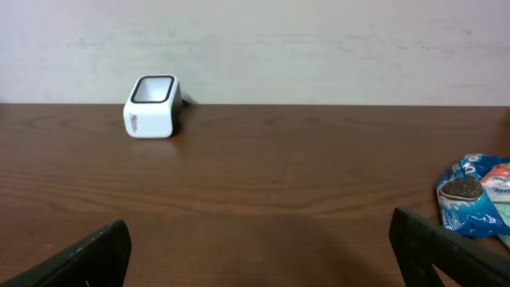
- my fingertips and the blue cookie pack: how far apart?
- My estimate: 32.3 cm.
